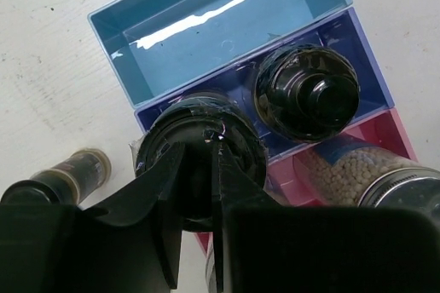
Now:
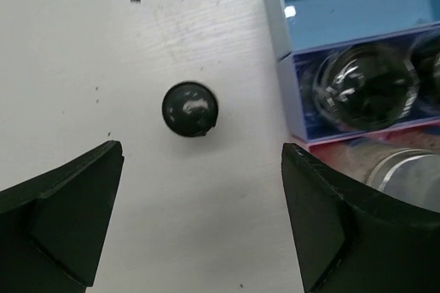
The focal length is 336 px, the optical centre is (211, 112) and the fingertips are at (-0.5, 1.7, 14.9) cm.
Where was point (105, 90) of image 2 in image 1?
out of view
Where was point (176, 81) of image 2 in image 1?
[60, 149]
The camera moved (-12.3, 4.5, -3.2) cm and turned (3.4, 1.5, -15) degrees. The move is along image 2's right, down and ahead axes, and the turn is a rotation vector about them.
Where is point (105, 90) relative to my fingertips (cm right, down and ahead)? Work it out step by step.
Match in image 1: out of view, so can't triangulate
Depth by eye ~ 34.6 cm
Right of the camera = (x - centre x) * depth / focal length = (105 - 211) * 34.6 / 336 = -10.9 cm
Down from the camera = (y - centre y) * depth / focal length = (90 - 112) * 34.6 / 336 = -2.3 cm
Offset = (right, down, depth) - fingertips = (-10.9, -2.3, 34.6) - (-0.5, 1.7, 14.9) = (-10.4, -4.0, 19.7) cm
Between the fingers? no
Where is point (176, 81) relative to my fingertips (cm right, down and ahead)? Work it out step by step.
Match in image 1: (60, 149)
Lens distortion: small
With the camera's turn undone = (60, 149) rotated by (-3.4, -1.5, 15) degrees = (41, 127)
Parallax in x = 41 - 176 = -135 px
Pixels from centre = 41 - 211 = -170 px
Depth = (focal length * move right - pixels from centre * move ahead) / parallax = (336 * (-12.3) - (-170) * (-3.2)) / (-135) = (-4132.8 - 544) / (-135) = -4676.8 / (-135) = 34.6 cm
Right of the camera = (x - centre x) * depth / focal length = (176 - 211) * 34.6 / 336 = -3.6 cm
Down from the camera = (y - centre y) * depth / focal length = (81 - 112) * 34.6 / 336 = -3.2 cm
Offset = (right, down, depth) - fingertips = (-3.6, -3.2, 34.6) - (-0.5, 1.7, 14.9) = (-3.1, -4.9, 19.7) cm
Between the fingers? no
